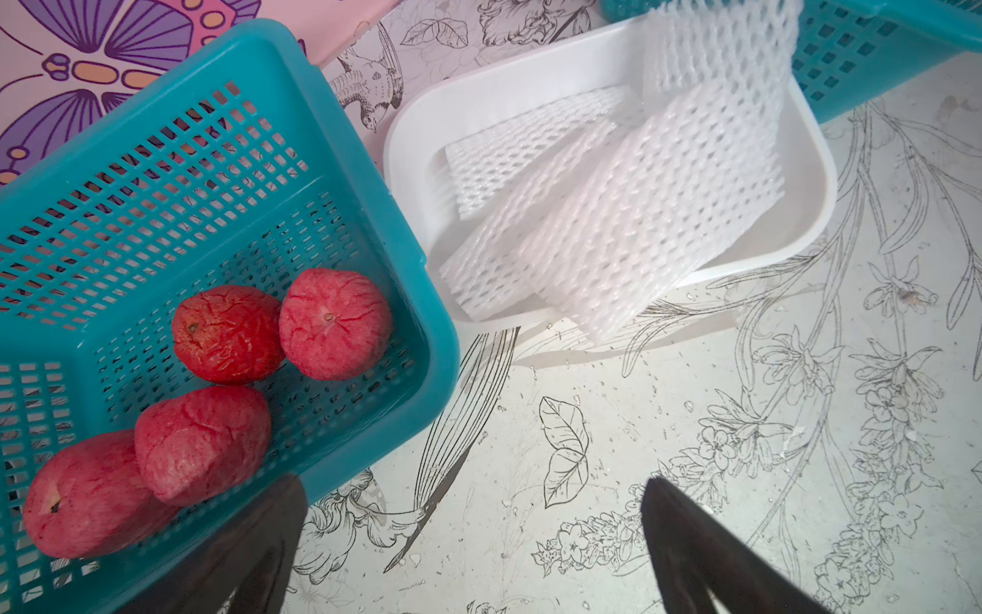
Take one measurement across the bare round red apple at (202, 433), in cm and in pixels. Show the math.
Real size ≈ 6.1 cm
Opposite edges: (189, 392), (221, 492)
Apparent size = sqrt((221 - 189)^2 + (492 - 392)^2) = 105 px
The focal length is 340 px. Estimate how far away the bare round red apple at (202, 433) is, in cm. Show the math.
Depth = focal length * real size / apparent size = 340 * 6.1 / 105 = 19.8 cm
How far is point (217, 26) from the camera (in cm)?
29.2
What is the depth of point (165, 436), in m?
0.201
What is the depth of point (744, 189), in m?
0.176
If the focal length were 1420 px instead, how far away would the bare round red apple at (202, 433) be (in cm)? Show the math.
Depth = focal length * real size / apparent size = 1420 * 6.1 / 105 = 82.5 cm
